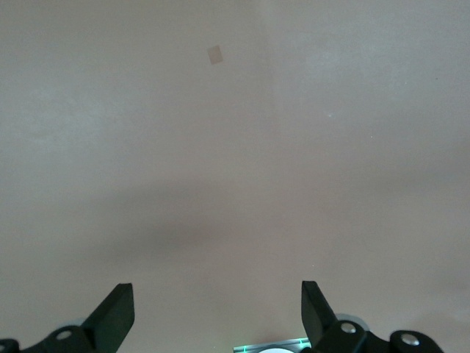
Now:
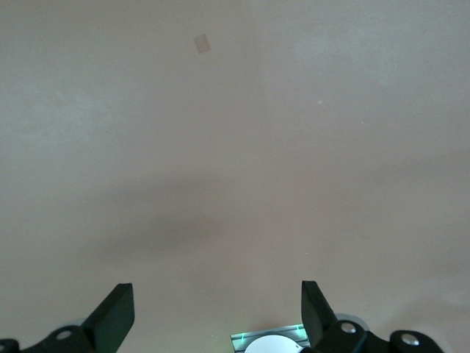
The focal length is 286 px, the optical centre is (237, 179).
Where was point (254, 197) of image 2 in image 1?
[261, 208]
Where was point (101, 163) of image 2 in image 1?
[110, 170]
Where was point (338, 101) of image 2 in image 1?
[348, 114]
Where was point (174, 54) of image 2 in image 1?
[187, 64]
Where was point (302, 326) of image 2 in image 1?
[305, 339]
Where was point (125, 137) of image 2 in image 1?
[135, 145]
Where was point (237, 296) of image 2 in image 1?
[241, 307]
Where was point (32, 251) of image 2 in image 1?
[36, 256]
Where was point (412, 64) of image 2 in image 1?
[421, 80]
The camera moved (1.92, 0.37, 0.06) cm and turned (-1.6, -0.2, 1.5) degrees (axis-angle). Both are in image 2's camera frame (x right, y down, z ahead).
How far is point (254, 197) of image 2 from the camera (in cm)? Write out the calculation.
Match in image 1: (261, 208)
Lens distortion: small
Without the rotation = (261, 208) rotated by (1.6, 0.2, -1.5) degrees = (263, 199)
Parallax in x = 263 - 254 = 9 px, too small to triangulate
Depth ~ 59.0 cm
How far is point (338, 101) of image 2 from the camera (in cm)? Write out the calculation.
Match in image 1: (348, 114)
Lens distortion: small
Without the rotation = (348, 114) rotated by (1.6, 0.2, -1.5) degrees = (348, 103)
Parallax in x = 348 - 338 = 10 px
Pixels from centre = 348 - 237 = 111 px
Depth = (focal length * move right - pixels from centre * move ahead) / parallax = (286 * 1.92 - 111 * 0.06) / 10 = (549.12 - 6.66) / 10 = 542.46 / 10 = 54.2 cm
